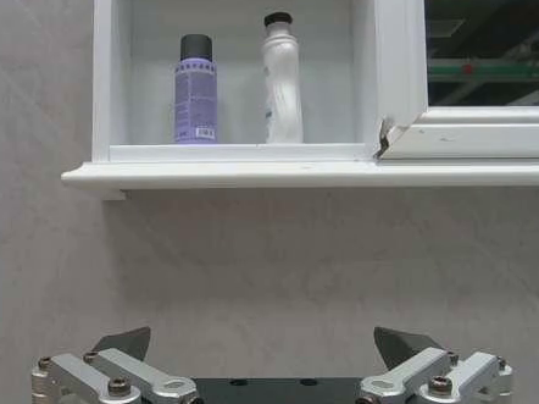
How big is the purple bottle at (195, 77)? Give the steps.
Real size ≈ 11.6 cm
Endpoints: (195, 34), (195, 143)
Size in the image = 143 - 34 = 109 px
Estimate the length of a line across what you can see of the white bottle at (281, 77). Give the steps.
Real size ≈ 3.6 cm
Endpoints: (264, 78), (299, 76)
Size in the image = √((299 - 264)² + (78 - 76)²) = 35 px
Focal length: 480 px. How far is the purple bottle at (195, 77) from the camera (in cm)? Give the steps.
Distance = focal length · real size / size in the image = 480 · 11.6 / 109 = 51.1 cm
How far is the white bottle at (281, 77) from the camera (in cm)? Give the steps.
Distance = focal length · real size / size in the image = 480 · 3.6 / 35 = 49.4 cm
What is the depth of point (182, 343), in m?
0.555
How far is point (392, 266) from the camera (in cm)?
56.0
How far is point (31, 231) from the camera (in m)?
0.565
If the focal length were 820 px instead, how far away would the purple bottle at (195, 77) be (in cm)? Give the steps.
Distance = focal length · real size / size in the image = 820 · 11.6 / 109 = 87.3 cm
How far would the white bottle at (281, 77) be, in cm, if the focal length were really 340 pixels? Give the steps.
Distance = focal length · real size / size in the image = 340 · 3.6 / 35 = 35.0 cm
